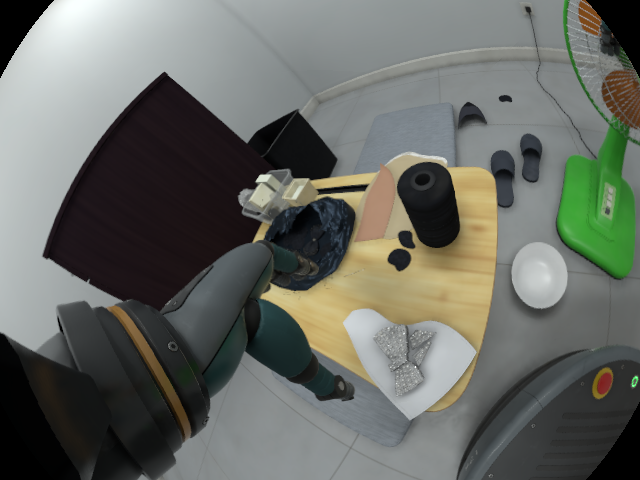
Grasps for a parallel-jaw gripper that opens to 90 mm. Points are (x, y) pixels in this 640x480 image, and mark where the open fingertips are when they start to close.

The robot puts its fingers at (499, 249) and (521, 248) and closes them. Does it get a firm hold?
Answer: No

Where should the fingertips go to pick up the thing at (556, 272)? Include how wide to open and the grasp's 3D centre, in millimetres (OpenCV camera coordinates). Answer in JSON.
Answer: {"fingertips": [[519, 245], [537, 268]], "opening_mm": 80, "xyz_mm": [526, 43, 363]}

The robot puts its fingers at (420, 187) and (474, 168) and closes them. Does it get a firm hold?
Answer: No

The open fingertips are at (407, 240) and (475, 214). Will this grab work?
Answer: No

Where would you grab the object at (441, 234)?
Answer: [[397, 206], [460, 186]]

